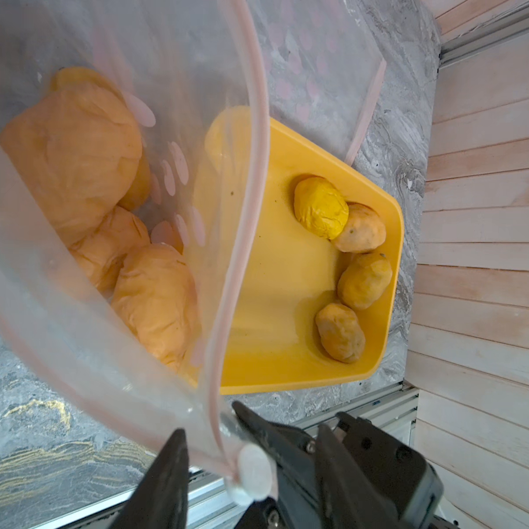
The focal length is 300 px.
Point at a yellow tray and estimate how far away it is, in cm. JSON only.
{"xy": [275, 359], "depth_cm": 37.9}
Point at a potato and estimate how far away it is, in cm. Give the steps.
Pixel: (343, 337)
Edges: (321, 340), (359, 325)
Size in the image = sqrt((359 - 321)^2 + (340 - 325)^2) = 41 px
Real size: about 5.6 cm
Depth = focal length * real size / size in the image = 300 * 5.6 / 41 = 41.0 cm
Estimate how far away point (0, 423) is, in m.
0.233
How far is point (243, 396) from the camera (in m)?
0.376
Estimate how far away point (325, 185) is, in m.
0.361
